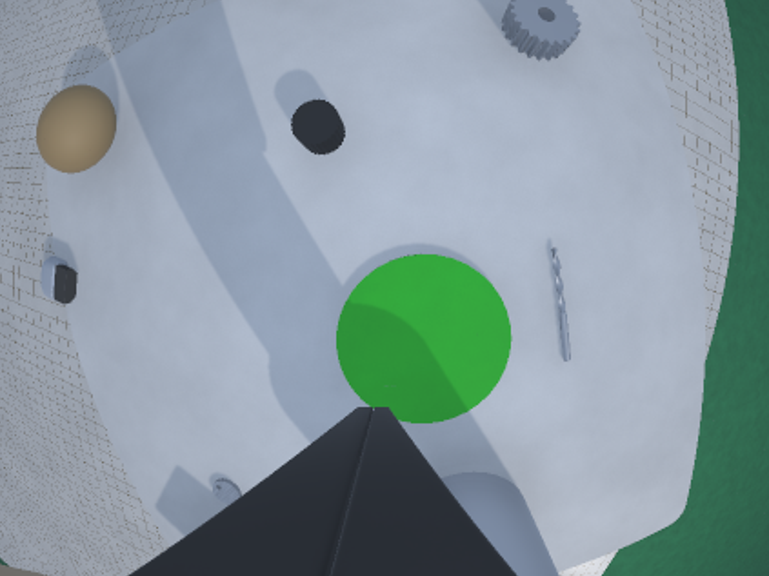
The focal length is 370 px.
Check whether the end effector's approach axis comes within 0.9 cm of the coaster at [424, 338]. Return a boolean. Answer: False
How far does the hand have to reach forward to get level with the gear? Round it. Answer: Estimated 6 cm.
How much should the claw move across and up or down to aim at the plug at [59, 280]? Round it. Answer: 22 cm left and 4 cm up should do it.
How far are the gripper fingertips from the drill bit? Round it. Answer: It measures 12 cm.
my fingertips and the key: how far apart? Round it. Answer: 17 cm away.
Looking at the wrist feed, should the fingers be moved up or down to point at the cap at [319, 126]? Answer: Camera frame says up.
